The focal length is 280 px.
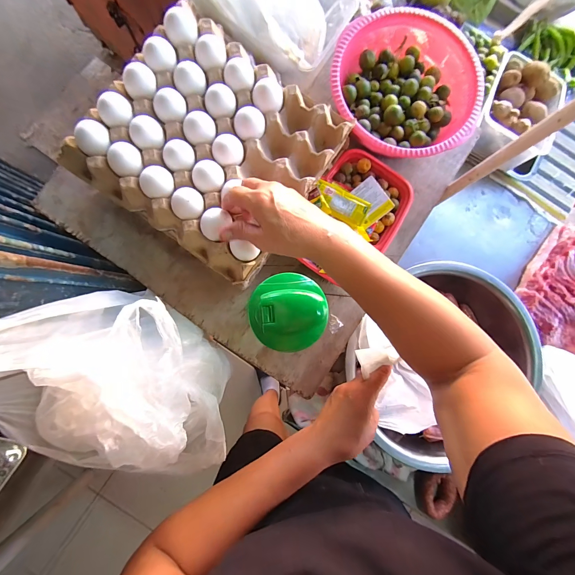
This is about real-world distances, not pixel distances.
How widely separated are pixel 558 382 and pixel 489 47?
0.730 m

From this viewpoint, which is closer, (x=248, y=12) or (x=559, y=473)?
(x=559, y=473)

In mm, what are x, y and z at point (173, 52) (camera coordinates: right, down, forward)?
(-155, -319, 392)

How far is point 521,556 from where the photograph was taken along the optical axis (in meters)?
0.164

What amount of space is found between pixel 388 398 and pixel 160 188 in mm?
453

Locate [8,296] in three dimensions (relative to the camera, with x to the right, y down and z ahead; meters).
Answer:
(-0.271, 0.009, 0.284)

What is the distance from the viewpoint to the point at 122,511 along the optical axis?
124.2cm

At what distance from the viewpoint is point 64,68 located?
4.446ft

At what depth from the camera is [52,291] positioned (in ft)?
1.096

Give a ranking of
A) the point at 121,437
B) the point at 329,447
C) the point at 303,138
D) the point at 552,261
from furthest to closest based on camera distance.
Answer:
the point at 552,261 > the point at 303,138 > the point at 329,447 > the point at 121,437

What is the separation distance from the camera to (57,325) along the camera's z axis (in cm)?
30.7

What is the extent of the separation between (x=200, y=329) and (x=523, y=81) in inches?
34.21

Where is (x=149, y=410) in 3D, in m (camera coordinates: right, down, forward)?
(-0.132, 0.119, 0.278)

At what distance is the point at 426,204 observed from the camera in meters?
0.521

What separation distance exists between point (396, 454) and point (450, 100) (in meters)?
0.633

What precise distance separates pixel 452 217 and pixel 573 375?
403 millimetres

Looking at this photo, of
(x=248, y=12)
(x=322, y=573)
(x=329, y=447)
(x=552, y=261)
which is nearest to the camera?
(x=322, y=573)

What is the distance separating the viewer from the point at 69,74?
135.7 cm

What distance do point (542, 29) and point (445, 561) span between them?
1.050 meters

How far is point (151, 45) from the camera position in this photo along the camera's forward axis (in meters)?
0.380

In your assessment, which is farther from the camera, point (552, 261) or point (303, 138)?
point (552, 261)

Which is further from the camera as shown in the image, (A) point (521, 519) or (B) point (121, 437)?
(B) point (121, 437)

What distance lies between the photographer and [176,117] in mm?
390
